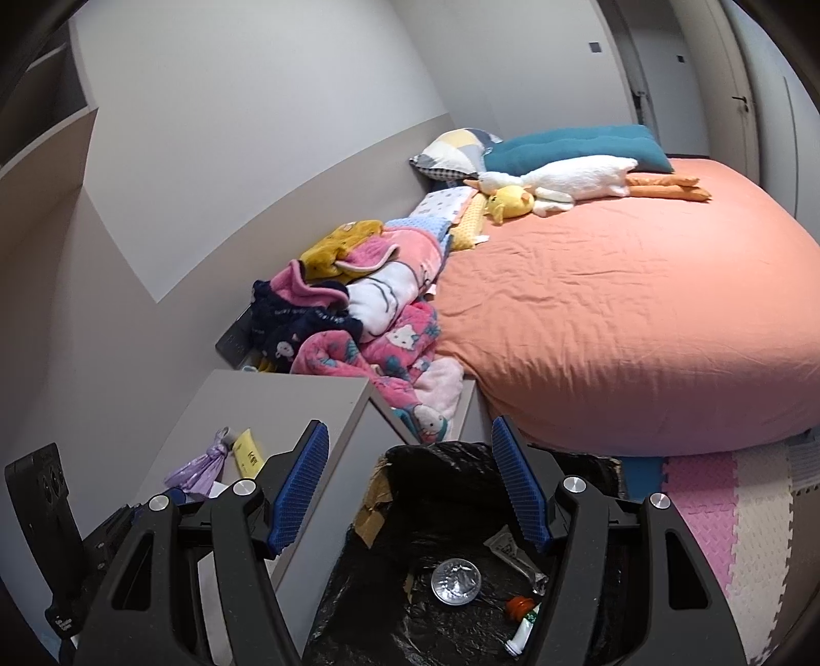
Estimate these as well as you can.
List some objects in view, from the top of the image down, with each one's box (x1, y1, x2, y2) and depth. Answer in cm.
1. teal pillow: [484, 125, 673, 176]; 138.2 cm
2. white duck plush toy: [465, 155, 638, 205]; 108.3 cm
3. pink fleece blanket: [291, 302, 448, 443]; 70.3 cm
4. yellow packet: [232, 429, 264, 478]; 35.6 cm

